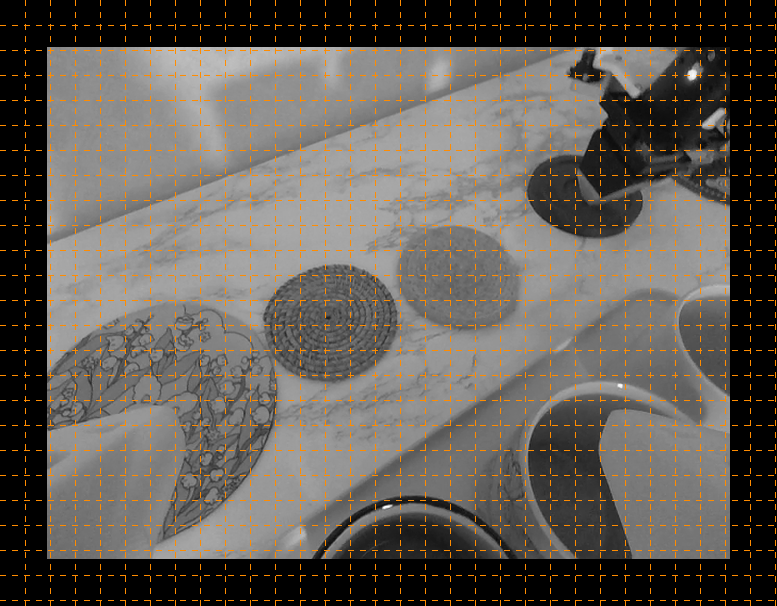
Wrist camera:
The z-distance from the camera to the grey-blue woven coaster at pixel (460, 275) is 0.362 metres.
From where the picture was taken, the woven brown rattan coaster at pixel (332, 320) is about 0.339 metres away.
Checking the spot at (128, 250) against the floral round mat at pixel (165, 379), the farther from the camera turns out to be the spot at (128, 250).
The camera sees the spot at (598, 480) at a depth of 0.257 metres.
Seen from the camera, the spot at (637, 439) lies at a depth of 0.082 metres.
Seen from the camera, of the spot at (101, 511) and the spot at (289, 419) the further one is the spot at (289, 419).
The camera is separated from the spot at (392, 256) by 0.380 metres.
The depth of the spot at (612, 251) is 0.384 metres.
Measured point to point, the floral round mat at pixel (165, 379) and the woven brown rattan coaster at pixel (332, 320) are 0.133 metres apart.
